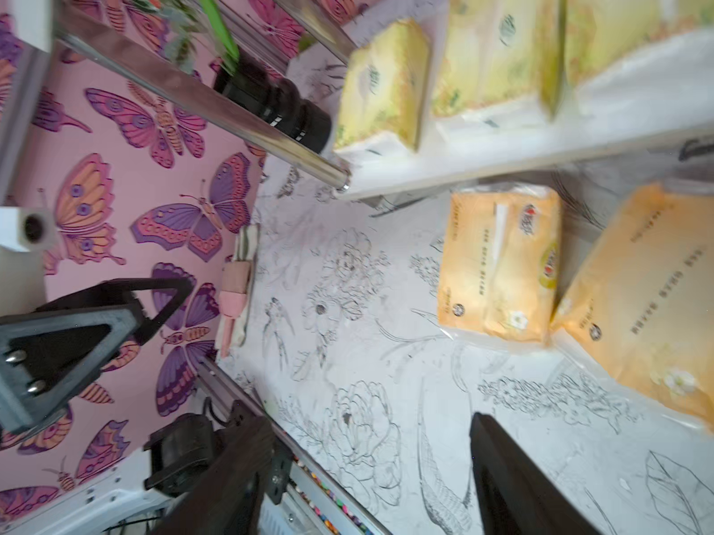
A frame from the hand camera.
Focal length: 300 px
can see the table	yes
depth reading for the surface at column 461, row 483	28.2 cm
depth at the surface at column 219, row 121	31.8 cm
